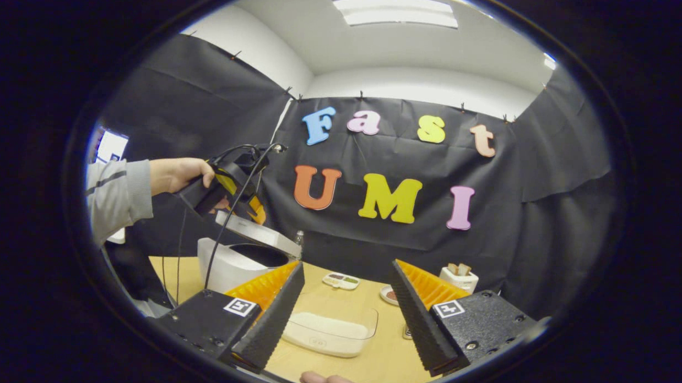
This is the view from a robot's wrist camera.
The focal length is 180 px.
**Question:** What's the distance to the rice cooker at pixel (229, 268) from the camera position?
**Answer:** 12 inches

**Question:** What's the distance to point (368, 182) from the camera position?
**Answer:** 43 inches

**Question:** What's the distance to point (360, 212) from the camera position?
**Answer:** 42 inches

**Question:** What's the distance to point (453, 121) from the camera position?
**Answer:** 40 inches

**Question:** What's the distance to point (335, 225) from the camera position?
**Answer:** 42 inches

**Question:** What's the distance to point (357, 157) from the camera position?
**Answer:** 45 inches

